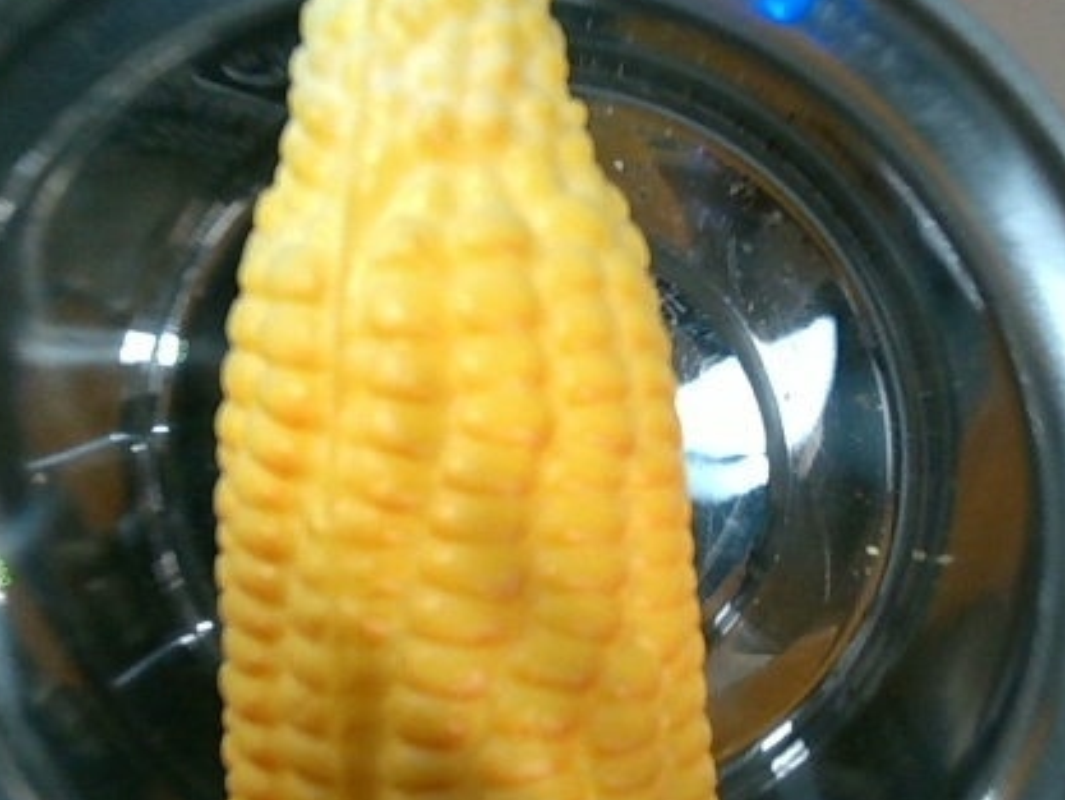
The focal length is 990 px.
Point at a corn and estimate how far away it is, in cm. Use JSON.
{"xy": [466, 532], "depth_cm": 8.3}
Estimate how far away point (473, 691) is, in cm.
8.5
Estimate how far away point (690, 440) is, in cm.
27.5
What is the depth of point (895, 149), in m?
0.163
